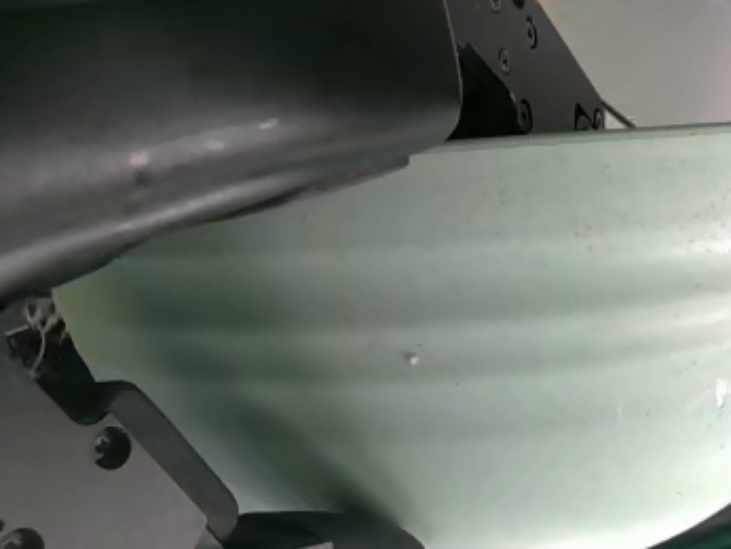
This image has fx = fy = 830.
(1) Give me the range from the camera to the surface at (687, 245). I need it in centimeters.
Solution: Around 12 centimeters.
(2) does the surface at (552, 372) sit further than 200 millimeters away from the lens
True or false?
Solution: False.
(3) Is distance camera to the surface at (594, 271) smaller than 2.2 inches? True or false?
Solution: False.
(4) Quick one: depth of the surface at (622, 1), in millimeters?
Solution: Around 1171 millimeters.
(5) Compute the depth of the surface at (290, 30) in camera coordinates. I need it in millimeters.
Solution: Around 88 millimeters.
